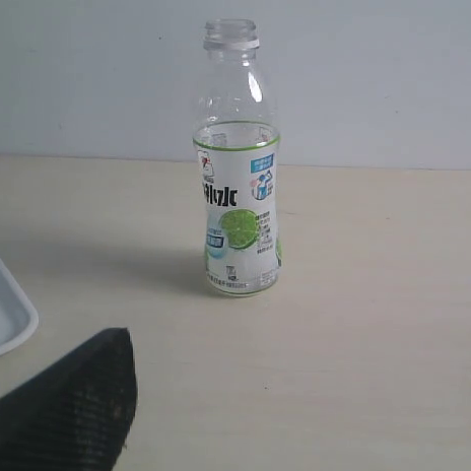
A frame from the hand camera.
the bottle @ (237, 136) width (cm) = 6.2
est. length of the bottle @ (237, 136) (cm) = 22.2
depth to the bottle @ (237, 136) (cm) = 37.6
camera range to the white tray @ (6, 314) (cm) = 42.2
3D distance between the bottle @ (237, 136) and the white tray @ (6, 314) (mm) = 247
